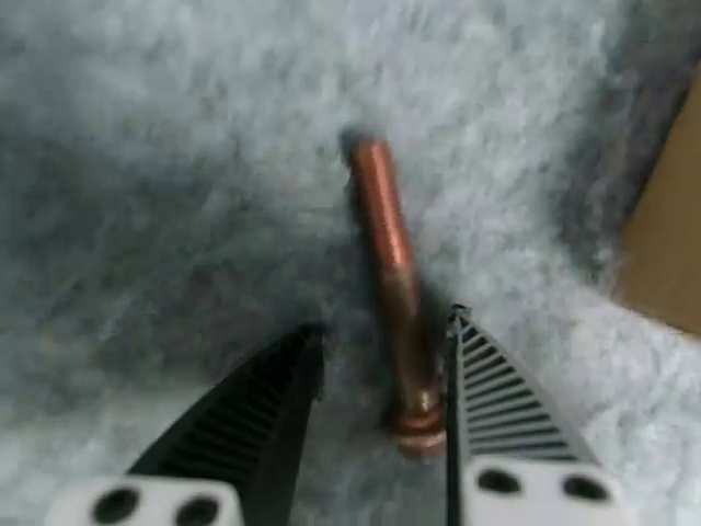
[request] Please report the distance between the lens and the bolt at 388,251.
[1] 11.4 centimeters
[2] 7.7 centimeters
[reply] [1]
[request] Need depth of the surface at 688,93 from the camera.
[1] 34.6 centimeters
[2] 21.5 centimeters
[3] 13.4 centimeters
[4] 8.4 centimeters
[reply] [3]
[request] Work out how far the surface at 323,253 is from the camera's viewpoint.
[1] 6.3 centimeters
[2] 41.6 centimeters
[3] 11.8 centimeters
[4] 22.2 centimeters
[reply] [3]
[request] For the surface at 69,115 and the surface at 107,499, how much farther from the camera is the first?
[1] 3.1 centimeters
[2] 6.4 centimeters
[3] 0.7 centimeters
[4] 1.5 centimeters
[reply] [1]
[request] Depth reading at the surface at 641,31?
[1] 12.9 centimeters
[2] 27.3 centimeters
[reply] [1]
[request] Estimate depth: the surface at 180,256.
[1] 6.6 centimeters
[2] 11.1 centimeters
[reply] [2]
